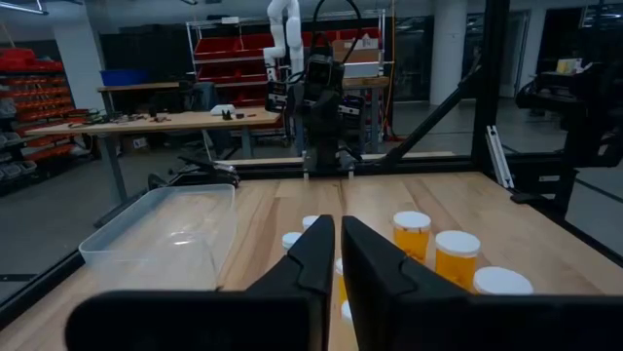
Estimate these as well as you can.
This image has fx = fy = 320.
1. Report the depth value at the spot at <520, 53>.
463.0 cm
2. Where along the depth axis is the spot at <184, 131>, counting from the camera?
207.9 cm
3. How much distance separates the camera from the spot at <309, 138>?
75.7 cm
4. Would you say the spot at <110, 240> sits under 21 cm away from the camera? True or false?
False
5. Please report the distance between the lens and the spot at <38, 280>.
44.8 cm
